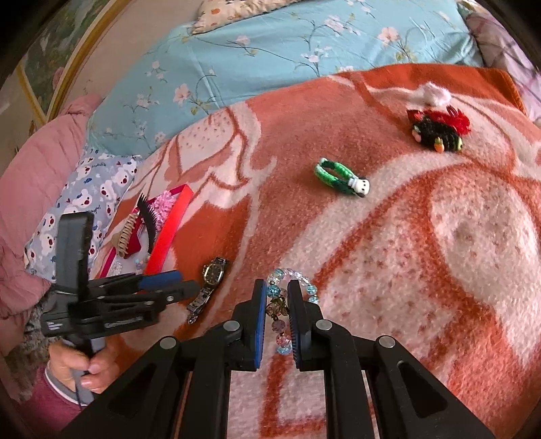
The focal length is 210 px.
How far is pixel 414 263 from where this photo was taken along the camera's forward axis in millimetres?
137

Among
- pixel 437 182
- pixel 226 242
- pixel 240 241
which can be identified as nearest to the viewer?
pixel 437 182

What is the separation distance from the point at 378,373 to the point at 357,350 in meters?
0.01

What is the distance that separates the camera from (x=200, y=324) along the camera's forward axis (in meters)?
0.21

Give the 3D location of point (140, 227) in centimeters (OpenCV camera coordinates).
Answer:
(-30.4, -0.8, 40.1)

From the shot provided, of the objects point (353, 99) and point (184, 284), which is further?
point (353, 99)

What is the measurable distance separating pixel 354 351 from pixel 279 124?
43.8 centimetres

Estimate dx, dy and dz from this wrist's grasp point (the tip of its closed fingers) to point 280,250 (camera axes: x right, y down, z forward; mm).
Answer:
(5, -16, 87)

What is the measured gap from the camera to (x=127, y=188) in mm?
619

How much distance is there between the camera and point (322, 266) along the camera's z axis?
179 millimetres

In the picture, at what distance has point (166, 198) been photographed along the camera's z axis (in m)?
0.36

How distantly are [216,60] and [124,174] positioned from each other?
0.51m

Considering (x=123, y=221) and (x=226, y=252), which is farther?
(x=123, y=221)

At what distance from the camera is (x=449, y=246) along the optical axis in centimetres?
12.9

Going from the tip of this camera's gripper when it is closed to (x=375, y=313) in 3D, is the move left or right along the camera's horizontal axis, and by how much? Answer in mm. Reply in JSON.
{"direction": "right", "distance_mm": 69}

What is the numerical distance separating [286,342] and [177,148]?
601 mm

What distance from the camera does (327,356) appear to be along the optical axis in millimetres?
63

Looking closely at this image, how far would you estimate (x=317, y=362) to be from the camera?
6.4cm

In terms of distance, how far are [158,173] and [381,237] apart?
1.982 ft

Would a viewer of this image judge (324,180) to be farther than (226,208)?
No

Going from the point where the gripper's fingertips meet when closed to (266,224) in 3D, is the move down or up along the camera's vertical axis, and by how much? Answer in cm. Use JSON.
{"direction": "up", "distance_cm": 4.5}

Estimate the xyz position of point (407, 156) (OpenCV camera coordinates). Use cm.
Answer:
(15.8, -8.9, 19.9)

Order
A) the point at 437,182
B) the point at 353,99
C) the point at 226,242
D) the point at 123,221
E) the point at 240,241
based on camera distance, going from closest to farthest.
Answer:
the point at 437,182
the point at 240,241
the point at 226,242
the point at 353,99
the point at 123,221

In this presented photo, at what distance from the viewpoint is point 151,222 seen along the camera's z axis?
0.35 m

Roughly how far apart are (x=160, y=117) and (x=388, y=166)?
24.89 inches

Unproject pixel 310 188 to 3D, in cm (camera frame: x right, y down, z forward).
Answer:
(4.5, -5.3, 25.5)

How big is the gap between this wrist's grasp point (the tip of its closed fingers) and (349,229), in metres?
0.10
